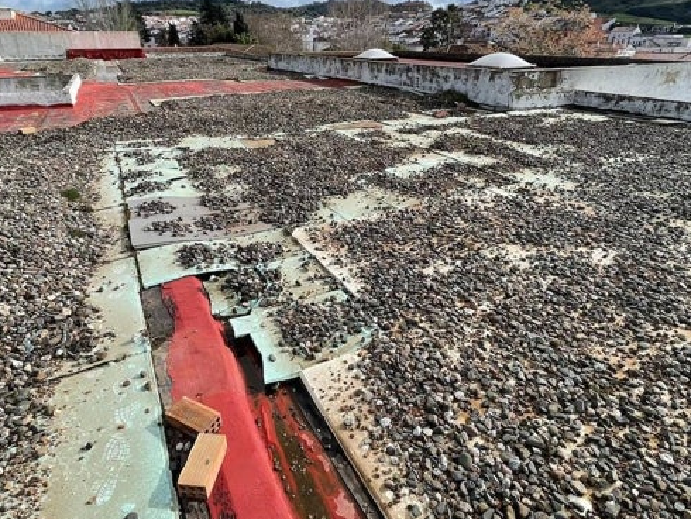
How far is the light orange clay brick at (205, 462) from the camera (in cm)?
238.3
